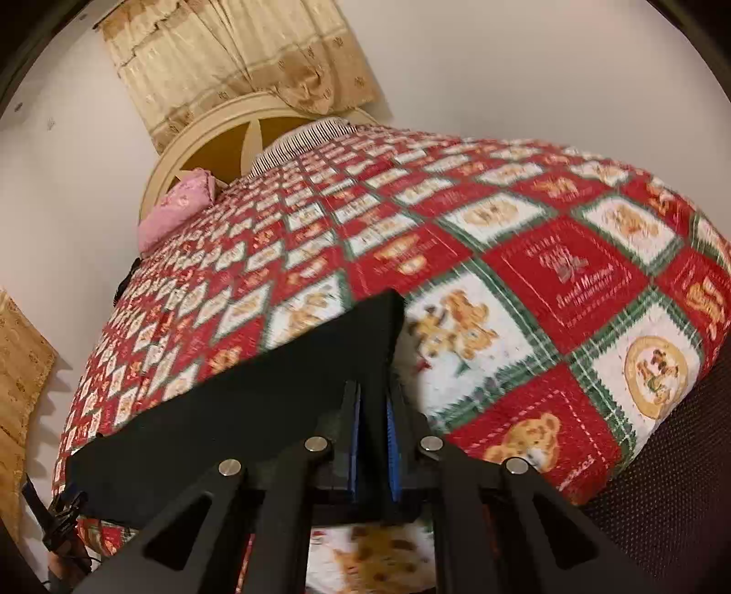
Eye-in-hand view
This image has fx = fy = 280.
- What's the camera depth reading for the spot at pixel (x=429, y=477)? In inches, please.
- 2.5 inches.
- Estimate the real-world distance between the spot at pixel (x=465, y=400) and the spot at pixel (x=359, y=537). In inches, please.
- 3.4 inches.
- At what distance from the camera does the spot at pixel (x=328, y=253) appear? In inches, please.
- 12.9 inches.
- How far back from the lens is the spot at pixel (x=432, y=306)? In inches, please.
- 6.8 inches.
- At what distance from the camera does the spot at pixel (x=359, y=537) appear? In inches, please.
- 4.0 inches.
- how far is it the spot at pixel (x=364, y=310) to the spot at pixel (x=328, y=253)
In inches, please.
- 6.8 inches.
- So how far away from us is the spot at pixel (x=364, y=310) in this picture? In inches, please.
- 6.9 inches.
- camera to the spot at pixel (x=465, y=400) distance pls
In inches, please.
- 5.1 inches.
